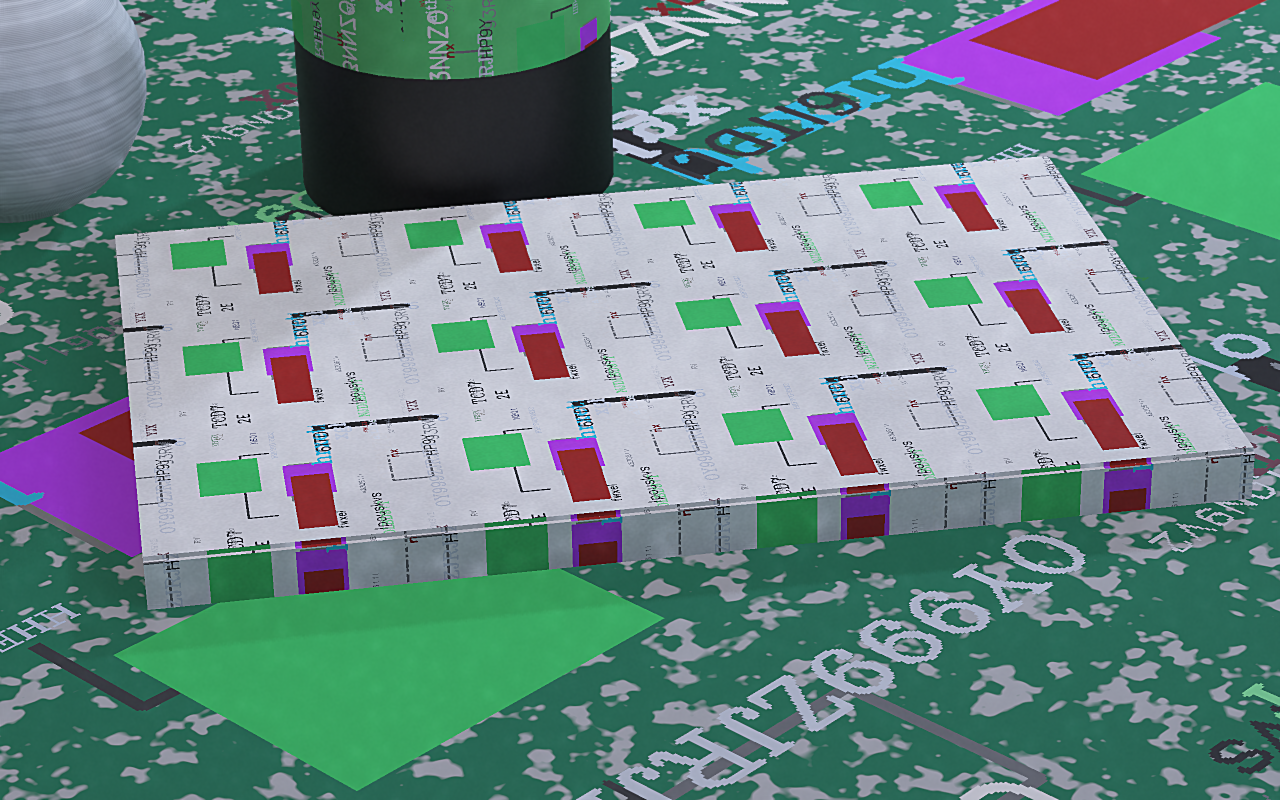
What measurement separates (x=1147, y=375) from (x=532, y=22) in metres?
0.17

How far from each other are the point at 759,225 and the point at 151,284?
0.14 metres

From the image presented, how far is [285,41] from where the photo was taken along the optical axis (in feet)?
3.02

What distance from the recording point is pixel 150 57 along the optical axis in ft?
2.99

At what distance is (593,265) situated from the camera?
2.504 ft

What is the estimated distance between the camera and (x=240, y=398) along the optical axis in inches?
27.90

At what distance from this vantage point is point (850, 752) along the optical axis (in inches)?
23.91

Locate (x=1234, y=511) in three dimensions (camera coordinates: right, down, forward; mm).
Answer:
(119, 22, 682)

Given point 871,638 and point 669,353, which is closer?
point 871,638

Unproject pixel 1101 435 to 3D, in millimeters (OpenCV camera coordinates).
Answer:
(93, 7, 688)

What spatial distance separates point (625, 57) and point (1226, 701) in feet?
1.11

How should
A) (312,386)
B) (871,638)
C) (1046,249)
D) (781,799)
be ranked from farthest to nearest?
1. (1046,249)
2. (312,386)
3. (871,638)
4. (781,799)

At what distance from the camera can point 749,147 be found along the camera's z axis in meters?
0.85

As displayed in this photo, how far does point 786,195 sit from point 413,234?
88mm

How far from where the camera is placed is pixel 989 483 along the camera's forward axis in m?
0.67

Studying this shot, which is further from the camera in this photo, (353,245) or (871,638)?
(353,245)

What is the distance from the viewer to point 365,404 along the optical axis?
70.5 cm

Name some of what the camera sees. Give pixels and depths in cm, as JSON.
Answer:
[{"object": "book", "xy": [646, 380], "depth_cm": 71.3}]
